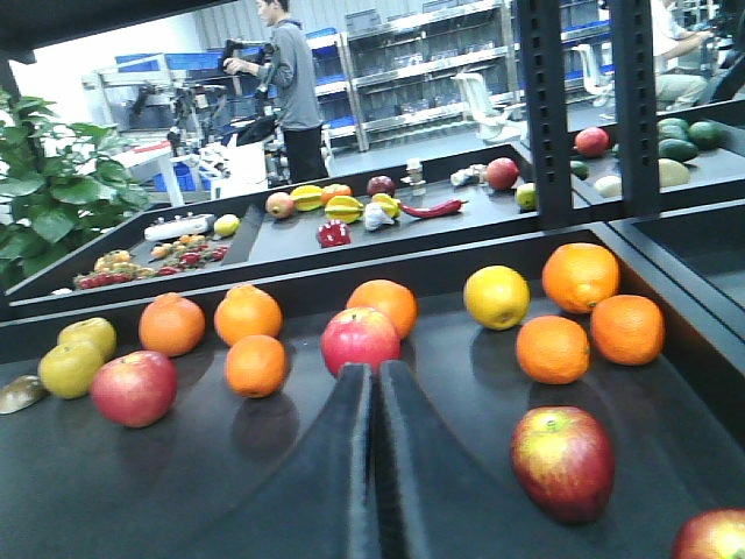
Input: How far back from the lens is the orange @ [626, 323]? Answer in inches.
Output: It's about 23.8 inches away.
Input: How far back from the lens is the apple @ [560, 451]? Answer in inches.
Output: It's about 16.1 inches away.
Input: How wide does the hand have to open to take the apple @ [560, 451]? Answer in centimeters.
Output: 7.1 centimeters wide.
